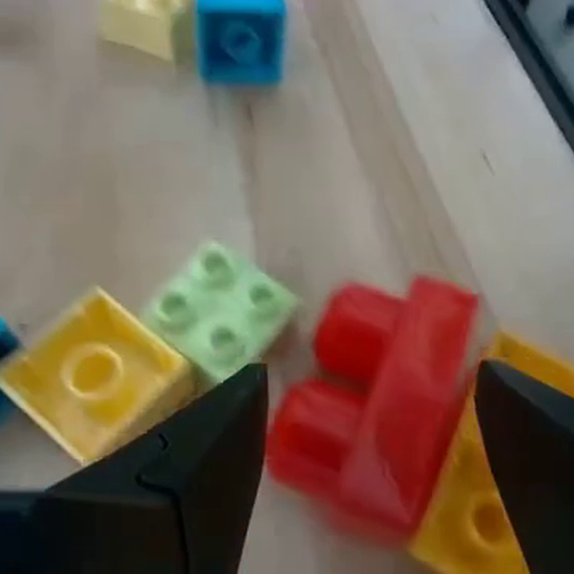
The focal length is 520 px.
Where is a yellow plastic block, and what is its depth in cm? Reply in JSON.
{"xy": [96, 381], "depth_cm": 12.2}
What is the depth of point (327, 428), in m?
0.121
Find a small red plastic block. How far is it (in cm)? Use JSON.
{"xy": [362, 310], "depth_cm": 13.8}
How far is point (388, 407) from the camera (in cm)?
12.1
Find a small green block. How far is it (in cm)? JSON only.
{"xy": [220, 311], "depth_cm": 13.5}
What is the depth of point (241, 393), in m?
0.089
